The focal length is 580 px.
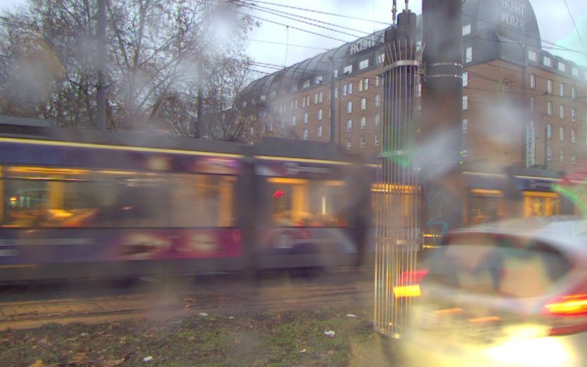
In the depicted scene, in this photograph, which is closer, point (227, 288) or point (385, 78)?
point (385, 78)

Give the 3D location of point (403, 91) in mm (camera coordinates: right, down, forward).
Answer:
(1163, -931, 6101)

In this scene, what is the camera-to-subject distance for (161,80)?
37662 millimetres

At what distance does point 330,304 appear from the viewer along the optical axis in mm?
9648

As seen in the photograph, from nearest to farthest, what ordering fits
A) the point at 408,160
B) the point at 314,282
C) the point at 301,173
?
1. the point at 408,160
2. the point at 314,282
3. the point at 301,173

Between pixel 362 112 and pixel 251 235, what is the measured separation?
831 cm

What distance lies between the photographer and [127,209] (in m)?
12.6

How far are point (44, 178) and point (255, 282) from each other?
482cm

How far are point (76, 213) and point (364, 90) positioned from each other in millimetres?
7977

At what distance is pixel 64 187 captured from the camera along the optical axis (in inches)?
479

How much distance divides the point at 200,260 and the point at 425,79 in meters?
8.44

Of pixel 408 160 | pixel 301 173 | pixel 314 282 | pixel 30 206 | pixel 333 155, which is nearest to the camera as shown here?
pixel 408 160

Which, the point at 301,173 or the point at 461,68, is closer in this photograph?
the point at 461,68

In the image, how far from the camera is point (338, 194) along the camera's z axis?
637 cm

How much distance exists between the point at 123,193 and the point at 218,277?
2907 millimetres

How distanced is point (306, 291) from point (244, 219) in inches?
134

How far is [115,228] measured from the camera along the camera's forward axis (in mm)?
12408

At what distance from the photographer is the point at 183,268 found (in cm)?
1301

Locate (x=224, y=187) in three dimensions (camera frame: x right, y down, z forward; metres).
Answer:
(-1.68, 0.09, 14.01)

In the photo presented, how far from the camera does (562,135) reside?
76.9 metres

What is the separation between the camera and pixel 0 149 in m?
11.4

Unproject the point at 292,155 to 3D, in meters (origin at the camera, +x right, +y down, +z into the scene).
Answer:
(-0.03, -0.69, 14.93)

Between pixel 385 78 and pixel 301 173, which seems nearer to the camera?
pixel 385 78
